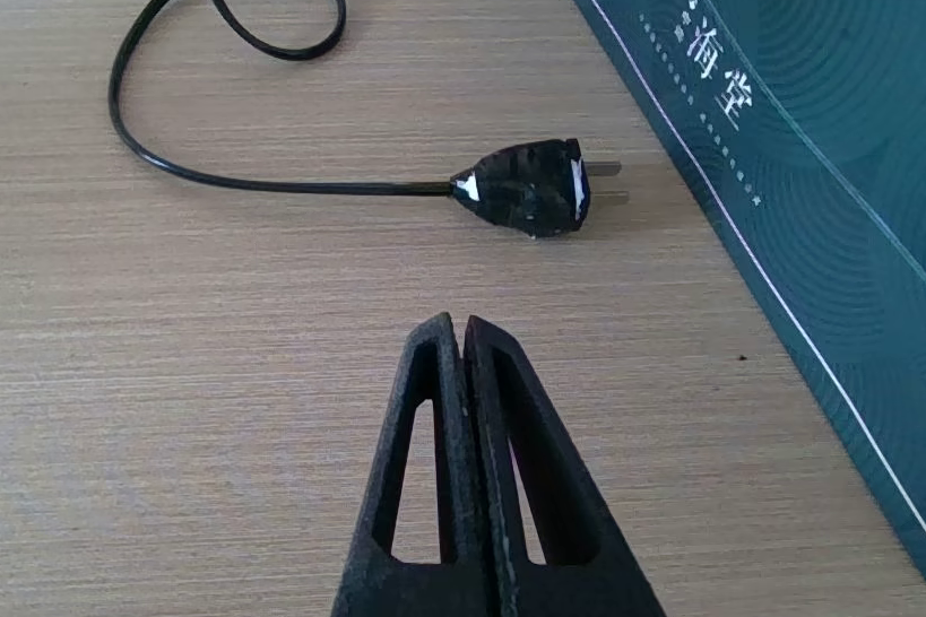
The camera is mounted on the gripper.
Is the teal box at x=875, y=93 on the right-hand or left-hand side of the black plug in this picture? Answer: right
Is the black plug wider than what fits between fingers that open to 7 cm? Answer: Nope
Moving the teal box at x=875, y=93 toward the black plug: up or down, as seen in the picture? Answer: down
